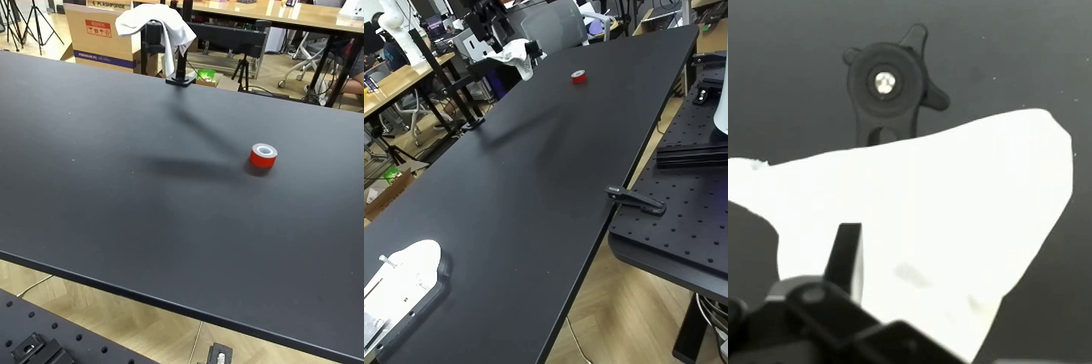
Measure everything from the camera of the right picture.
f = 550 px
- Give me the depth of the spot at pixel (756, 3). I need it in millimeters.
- 407 millimeters
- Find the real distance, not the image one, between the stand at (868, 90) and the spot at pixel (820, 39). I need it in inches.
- 2.0 inches
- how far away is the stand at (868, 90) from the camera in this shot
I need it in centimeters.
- 41.2 centimeters
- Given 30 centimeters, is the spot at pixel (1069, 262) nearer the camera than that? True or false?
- False
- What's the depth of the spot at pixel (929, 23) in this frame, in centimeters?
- 40.0 centimeters
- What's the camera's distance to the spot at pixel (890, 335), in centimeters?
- 9.4 centimeters
